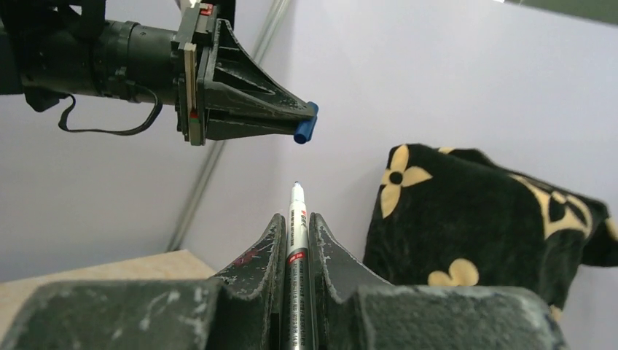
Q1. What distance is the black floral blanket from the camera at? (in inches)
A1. approximately 21.9 inches

